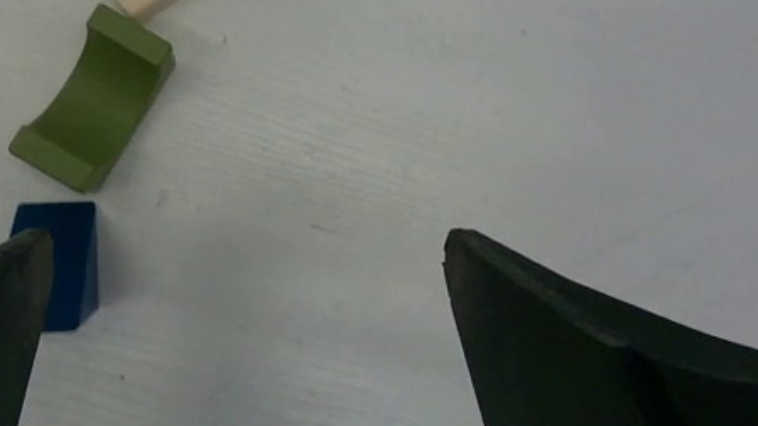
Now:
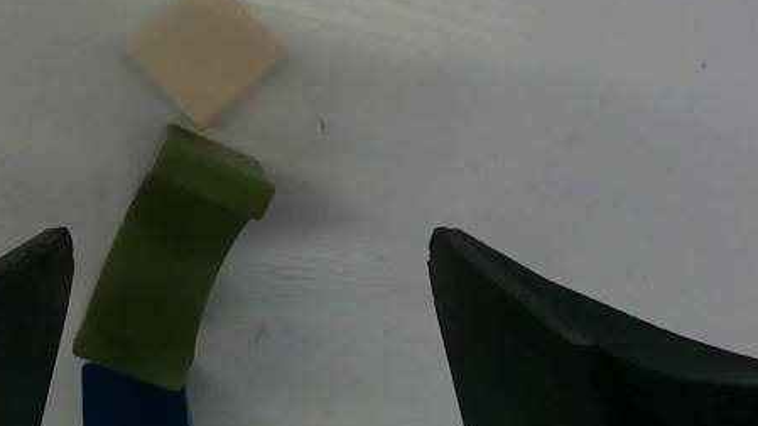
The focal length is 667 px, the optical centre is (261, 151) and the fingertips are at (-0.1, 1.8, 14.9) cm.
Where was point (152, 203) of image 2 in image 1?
[87, 48]
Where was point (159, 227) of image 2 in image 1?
[93, 71]
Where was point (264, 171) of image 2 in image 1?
[173, 51]
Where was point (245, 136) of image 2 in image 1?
[164, 31]
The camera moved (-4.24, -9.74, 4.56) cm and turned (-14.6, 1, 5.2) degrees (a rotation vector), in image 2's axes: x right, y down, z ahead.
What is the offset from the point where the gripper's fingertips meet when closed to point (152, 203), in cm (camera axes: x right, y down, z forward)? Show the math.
In image 1: (87, 48)
Lens distortion: small
Without the rotation = (87, 48) rotated by (14.6, -1, -5.2) degrees = (44, -119)
Shift in y = -119 − 203 = -322 px
Pixels from centre = -119 − 151 = -270 px
Depth = (focal length × move down − pixels from centre × move ahead) / shift = (667 × (-9.74) − (-270) × 4.56) / (-322) = (-6496.58 − (-1231.2)) / (-322) = -5265.38 / (-322) = 16.4 cm
Right of the camera = (x − centre x) × depth / focal length = (152 − 261) × 16.4 / 667 = -2.7 cm
Down from the camera = (y − centre y) × depth / focal length = (203 − 151) × 16.4 / 667 = 1.3 cm
From the fingertips = (right, down, depth) − fingertips = (-2.7, 1.3, 16.4) − (-0.1, 1.8, 14.9) = (-2.6, -0.5, 1.5) cm
Between the fingers? maybe
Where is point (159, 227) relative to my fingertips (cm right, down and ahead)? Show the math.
In image 1: (93, 71)
Lens distortion: small
Without the rotation = (93, 71) rotated by (14.6, -1, -5.2) degrees = (54, -94)
Shift in y = -94 − 227 = -321 px
Pixels from centre = -94 − 151 = -245 px
Depth = (focal length × move down − pixels from centre × move ahead) / shift = (667 × (-9.74) − (-245) × 4.56) / (-321) = (-6496.58 − (-1117.2)) / (-321) = -5379.38 / (-321) = 16.8 cm
Right of the camera = (x − centre x) × depth / focal length = (159 − 261) × 16.8 / 667 = -2.6 cm
Down from the camera = (y − centre y) × depth / focal length = (227 − 151) × 16.8 / 667 = 1.9 cm
From the fingertips = (right, down, depth) − fingertips = (-2.6, 1.9, 16.8) − (-0.1, 1.8, 14.9) = (-2.5, 0.1, 1.9) cm
Between the fingers? maybe
